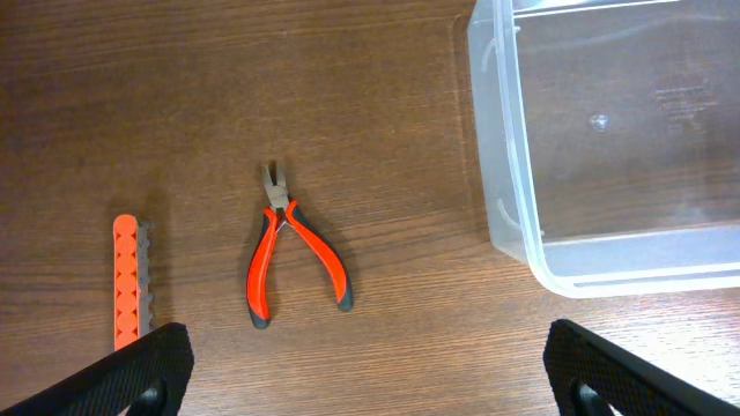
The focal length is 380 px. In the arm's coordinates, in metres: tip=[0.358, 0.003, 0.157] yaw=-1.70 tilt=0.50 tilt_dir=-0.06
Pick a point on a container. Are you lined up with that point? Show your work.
Container: pixel (605, 76)
Spot straight below the gripper: (378, 267)
Gap right in the image ≈ 0.158 m
Gap up in the image ≈ 0.134 m
Image right, in the arm's axes = (cos(yaw), sin(yaw)) = (cos(-1.70), sin(-1.70)) = (-0.129, -0.992)
Image up, in the arm's axes = (-sin(yaw), cos(yaw)) = (0.992, -0.129)
Move = gap right × image right + gap up × image up = 0.158 × (-0.129, -0.992) + 0.134 × (0.992, -0.129) = (0.113, -0.174) m
New position = tip + move = (0.358, 0.003) + (0.113, -0.174) = (0.471, -0.171) m
Distance to move = √(0.113² + (-0.174)²) = 0.207 m
Lined up (within 0.02 m)? 0.207 ≥ 0.02, so no
